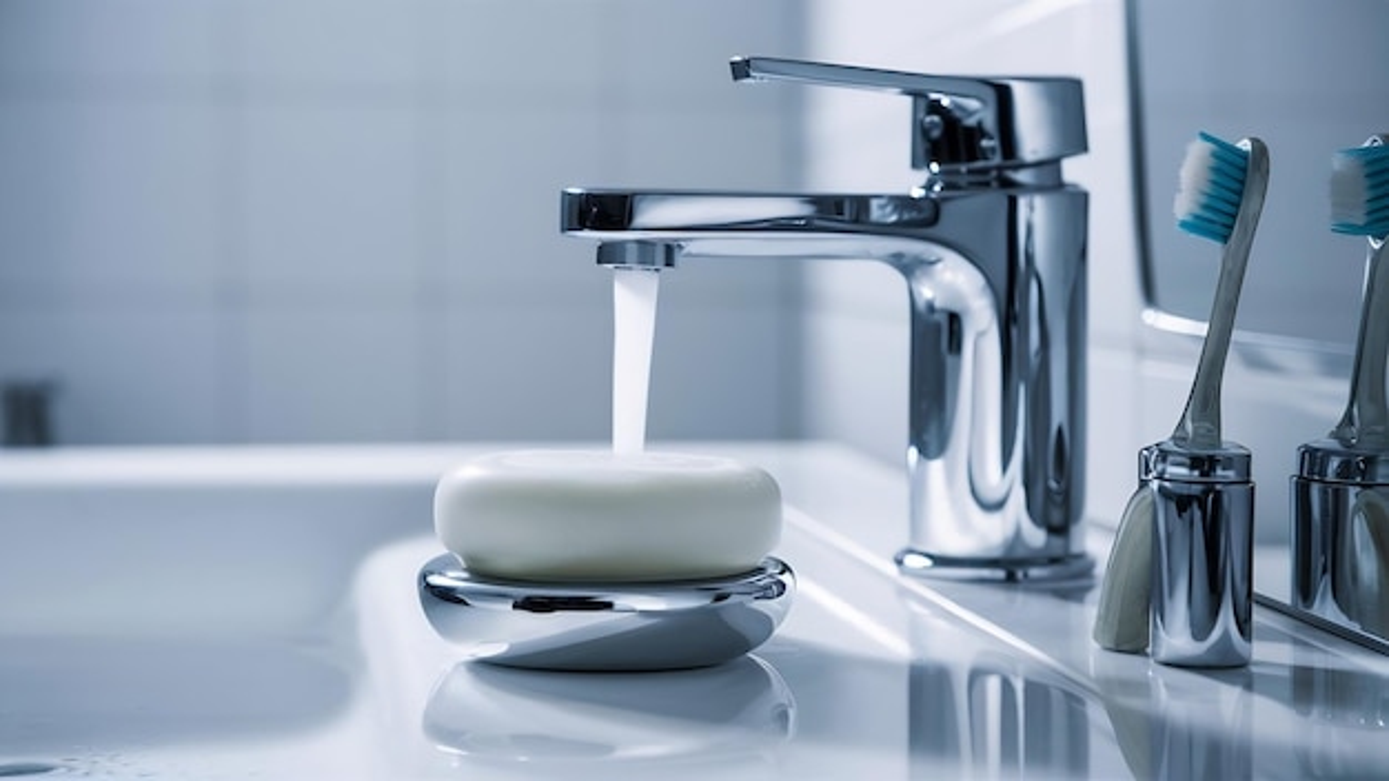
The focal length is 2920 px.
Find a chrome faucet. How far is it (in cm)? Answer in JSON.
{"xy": [957, 298], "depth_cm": 101.2}
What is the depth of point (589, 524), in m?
0.817
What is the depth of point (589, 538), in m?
0.817
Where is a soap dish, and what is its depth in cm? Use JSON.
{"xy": [604, 620], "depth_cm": 81.4}
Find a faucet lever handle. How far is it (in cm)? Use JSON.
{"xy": [957, 112], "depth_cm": 99.4}
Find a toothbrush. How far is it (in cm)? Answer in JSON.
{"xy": [1228, 222], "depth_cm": 84.6}
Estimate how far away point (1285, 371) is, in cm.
95.6
